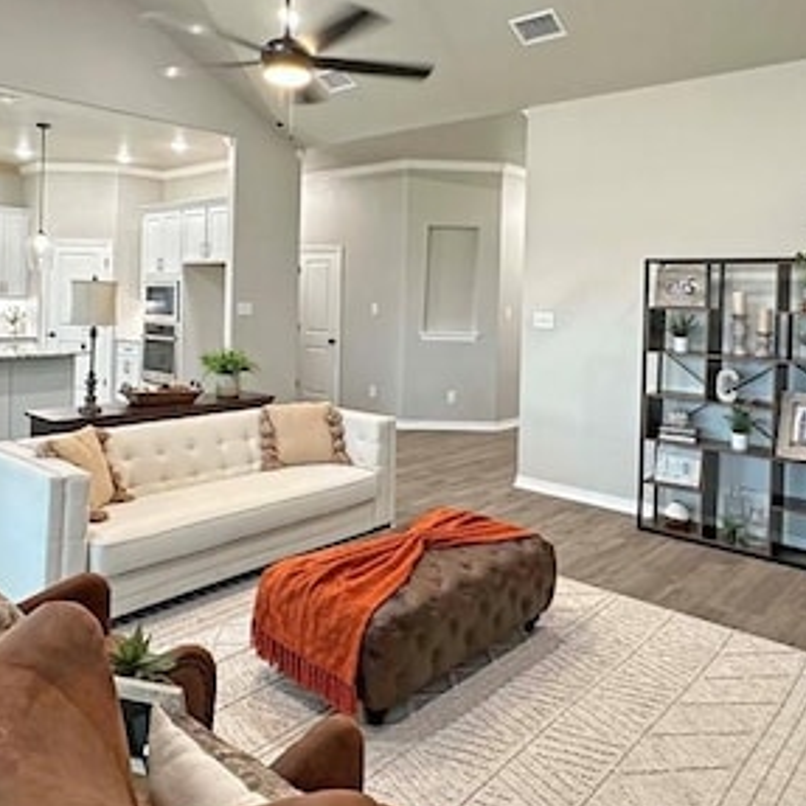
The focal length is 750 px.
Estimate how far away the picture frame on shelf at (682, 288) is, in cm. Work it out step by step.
Opposite edges: (652, 285), (707, 285)
True span ≈ 36.0 cm
Span in pixels = 707 − 652 = 55 px
Depth = focal length × true span ÷ span in pixels = 750 × 36.0 ÷ 55 = 490.9 cm
